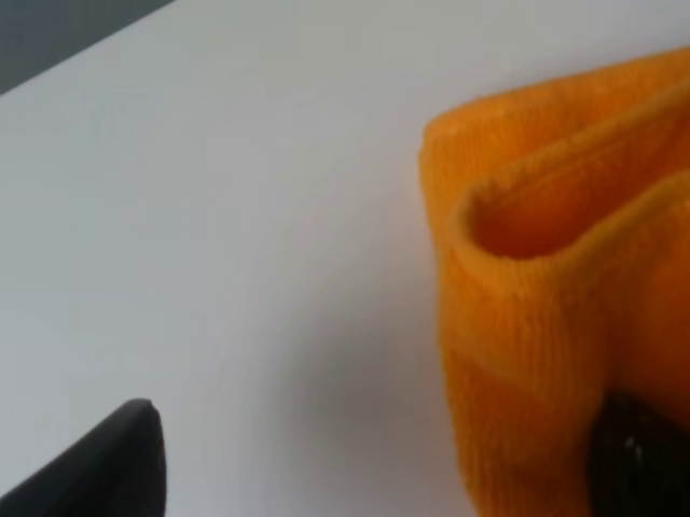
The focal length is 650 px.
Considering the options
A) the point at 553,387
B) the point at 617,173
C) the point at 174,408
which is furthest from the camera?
the point at 174,408

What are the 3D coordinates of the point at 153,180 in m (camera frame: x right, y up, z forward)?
(-0.053, 0.021, 0.185)

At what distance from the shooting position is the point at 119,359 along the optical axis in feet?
0.558

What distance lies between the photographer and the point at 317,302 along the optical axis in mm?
170

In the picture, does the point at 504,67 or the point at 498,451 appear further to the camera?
the point at 504,67

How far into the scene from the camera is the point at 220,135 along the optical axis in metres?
0.187

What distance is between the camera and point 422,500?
153 millimetres

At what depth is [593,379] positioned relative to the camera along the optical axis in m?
0.106

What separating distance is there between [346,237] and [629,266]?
2.96 inches

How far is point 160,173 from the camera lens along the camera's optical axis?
0.607 ft

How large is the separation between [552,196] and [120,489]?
0.092 meters

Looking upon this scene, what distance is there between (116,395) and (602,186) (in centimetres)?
12.5

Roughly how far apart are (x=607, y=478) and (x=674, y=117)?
2.91 inches

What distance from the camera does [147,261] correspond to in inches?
6.99

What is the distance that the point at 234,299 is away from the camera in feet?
0.564

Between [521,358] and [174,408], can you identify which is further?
[174,408]

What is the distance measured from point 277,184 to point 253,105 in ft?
0.086

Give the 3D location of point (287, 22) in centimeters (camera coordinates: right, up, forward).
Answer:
(-1.7, 6.9, 19.6)

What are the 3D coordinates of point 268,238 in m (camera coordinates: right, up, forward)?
(-0.020, 0.004, 0.176)

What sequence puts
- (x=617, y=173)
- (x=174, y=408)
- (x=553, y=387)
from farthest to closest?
(x=174, y=408)
(x=617, y=173)
(x=553, y=387)

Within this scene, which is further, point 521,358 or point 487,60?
point 487,60

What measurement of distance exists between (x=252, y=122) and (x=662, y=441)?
135mm

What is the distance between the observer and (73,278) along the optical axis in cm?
17.8
